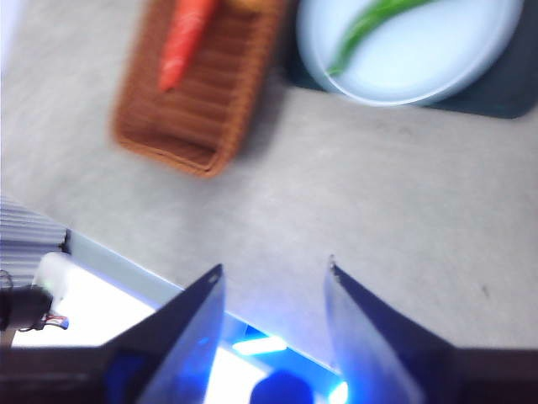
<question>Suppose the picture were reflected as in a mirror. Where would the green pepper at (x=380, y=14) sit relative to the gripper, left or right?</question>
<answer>left</answer>
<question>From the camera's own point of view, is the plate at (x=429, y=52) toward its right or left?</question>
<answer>right</answer>
